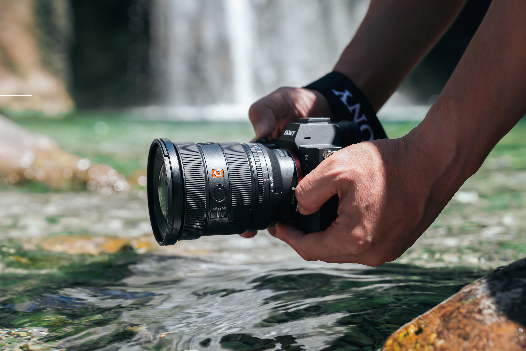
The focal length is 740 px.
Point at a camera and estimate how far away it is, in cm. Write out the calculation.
Pixel: (240, 182)
Edges: (148, 205), (361, 139)
Apparent size = √((361 - 148)² + (205 - 139)²) = 223 px
True size ≈ 18.8 cm
Distance from the camera = focal length × true size / apparent size = 740 × 18.8 / 223 = 62.4 cm
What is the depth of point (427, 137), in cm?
56.2
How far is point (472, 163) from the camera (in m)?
0.559
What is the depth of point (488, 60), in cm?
53.5
